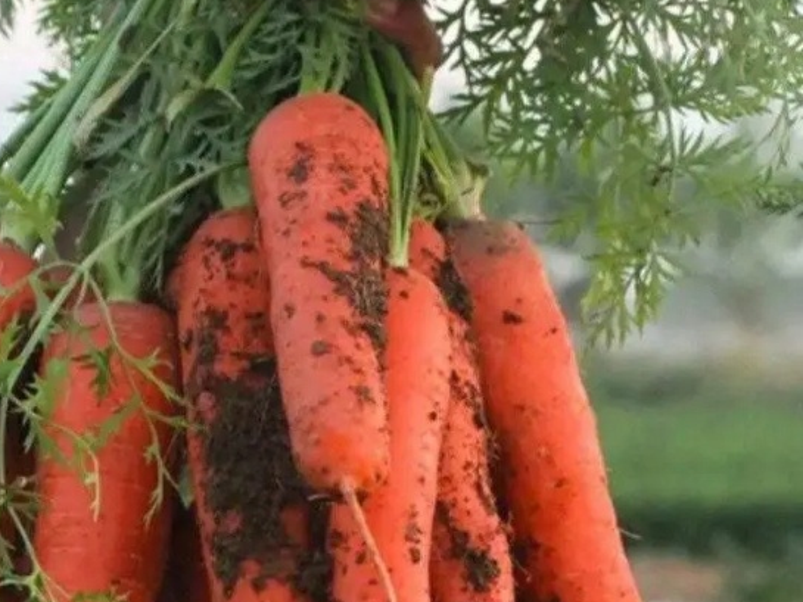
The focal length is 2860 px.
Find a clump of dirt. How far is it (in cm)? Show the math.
Location: (251, 474)
Endpoints: (218, 312), (274, 577)
Apparent size = sqrt((274 - 218)^2 + (577 - 312)^2) = 271 px
Actual size ≈ 7.0 cm
Distance = focal length * actual size / apparent size = 2860 * 7.0 / 271 = 73.9 cm
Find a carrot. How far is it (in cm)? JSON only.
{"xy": [590, 598], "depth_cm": 79.5}
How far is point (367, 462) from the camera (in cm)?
72.2
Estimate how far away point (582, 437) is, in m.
0.800
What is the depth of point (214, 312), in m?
0.758
